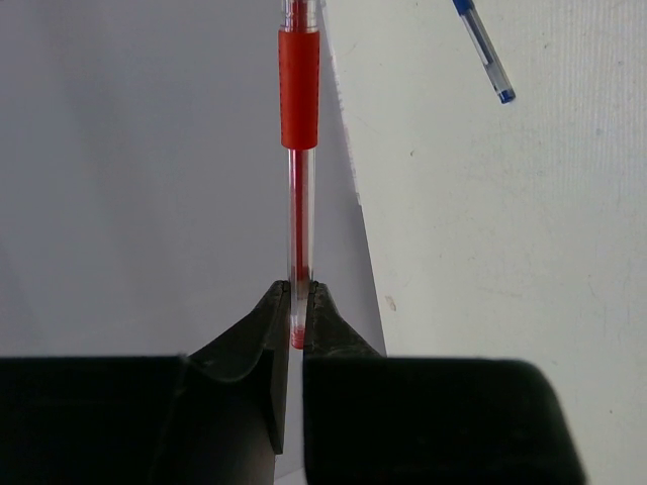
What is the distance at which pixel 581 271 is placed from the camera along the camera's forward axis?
294 millimetres

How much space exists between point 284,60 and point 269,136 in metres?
0.524

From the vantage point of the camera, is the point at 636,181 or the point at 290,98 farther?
the point at 636,181

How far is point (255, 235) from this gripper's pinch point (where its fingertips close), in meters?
0.486

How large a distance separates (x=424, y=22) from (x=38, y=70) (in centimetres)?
47.0

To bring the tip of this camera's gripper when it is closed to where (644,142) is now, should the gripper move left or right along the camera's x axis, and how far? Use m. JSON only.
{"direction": "right", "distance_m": 0.198}

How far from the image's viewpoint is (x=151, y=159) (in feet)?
1.828

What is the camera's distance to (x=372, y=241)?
2.090 feet

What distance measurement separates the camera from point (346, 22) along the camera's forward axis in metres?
0.519

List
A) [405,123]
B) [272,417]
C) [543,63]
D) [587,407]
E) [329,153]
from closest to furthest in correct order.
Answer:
[272,417], [543,63], [587,407], [405,123], [329,153]

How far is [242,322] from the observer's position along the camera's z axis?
0.333 ft

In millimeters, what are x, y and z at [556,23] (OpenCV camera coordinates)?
(159, -147, 259)

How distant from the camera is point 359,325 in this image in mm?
716

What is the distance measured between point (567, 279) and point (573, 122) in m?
0.120

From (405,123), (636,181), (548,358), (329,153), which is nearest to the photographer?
(636,181)

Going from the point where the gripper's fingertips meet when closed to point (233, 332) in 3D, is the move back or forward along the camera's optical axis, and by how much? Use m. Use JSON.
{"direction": "back", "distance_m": 0.055}

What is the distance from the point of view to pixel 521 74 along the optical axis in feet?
0.968

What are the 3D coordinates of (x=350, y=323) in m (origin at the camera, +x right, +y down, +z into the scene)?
(0.062, 0.139, 0.711)

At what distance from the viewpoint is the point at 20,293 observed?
1.782ft

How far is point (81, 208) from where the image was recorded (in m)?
0.543

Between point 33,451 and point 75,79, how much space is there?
1.997 feet

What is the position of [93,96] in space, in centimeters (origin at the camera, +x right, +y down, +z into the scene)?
(-29.5, -19.8, 52.0)

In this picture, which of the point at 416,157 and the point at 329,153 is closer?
the point at 416,157

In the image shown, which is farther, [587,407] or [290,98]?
[587,407]

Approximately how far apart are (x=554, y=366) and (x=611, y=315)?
8.6 cm

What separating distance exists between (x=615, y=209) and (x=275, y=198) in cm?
45.2

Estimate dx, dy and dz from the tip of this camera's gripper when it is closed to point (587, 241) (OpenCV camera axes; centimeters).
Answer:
(20.1, -2.0, 13.3)
